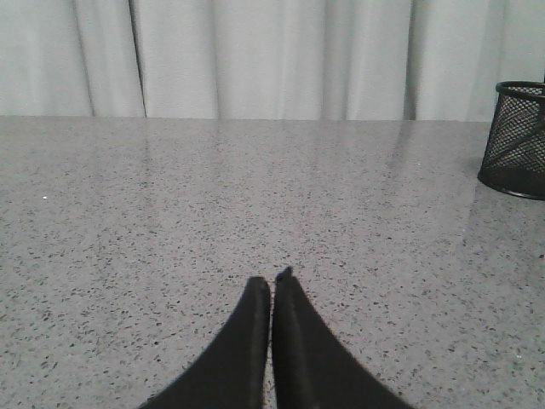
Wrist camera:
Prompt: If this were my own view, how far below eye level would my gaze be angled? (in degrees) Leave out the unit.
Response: 26

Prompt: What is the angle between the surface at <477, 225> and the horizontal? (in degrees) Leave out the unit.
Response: 0

